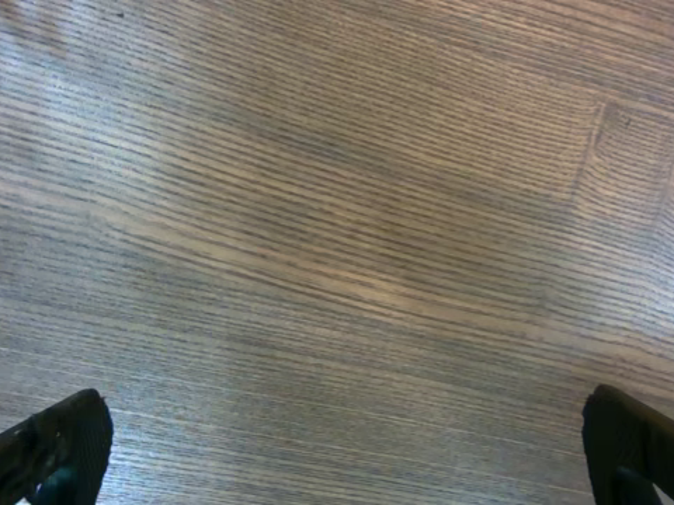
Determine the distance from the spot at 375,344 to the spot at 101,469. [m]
I get 0.097 m.
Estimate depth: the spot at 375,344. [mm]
The spot at 375,344 sits about 166 mm away.
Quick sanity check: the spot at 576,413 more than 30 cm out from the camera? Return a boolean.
false
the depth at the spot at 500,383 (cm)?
I'd estimate 17.2 cm.
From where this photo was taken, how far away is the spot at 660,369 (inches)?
7.0 in or so.
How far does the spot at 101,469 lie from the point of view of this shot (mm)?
I'd estimate 93 mm.
